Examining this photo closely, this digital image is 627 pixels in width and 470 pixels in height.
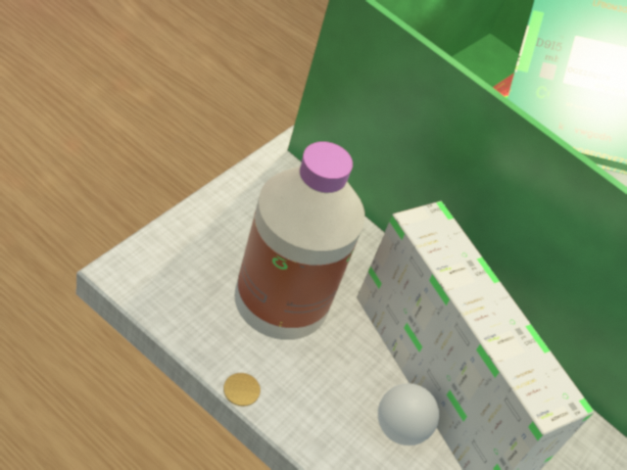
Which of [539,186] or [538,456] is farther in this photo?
[539,186]

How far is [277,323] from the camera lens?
61.0cm

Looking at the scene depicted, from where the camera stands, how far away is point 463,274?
569 millimetres

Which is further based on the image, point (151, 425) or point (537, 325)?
point (151, 425)

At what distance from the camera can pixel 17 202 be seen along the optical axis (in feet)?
5.70

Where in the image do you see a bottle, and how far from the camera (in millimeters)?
[300, 245], 548 millimeters

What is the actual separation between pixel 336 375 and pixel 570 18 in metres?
0.32

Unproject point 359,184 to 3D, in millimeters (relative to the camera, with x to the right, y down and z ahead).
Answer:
(36, -39, 703)

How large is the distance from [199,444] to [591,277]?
40.82 inches

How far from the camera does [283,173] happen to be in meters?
0.57

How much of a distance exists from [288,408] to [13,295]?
3.736 ft

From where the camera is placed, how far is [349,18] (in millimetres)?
627

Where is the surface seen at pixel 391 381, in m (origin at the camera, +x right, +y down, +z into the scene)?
(0.054, 0.101, 0.623)

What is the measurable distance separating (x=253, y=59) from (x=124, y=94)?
1.121 feet

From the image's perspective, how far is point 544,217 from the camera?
0.59 m

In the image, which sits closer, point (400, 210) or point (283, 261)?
point (283, 261)

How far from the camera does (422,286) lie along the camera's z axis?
57.9cm

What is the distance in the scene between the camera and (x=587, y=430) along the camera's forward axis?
0.63 meters

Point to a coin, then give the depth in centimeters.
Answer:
[241,389], 59.1 centimeters
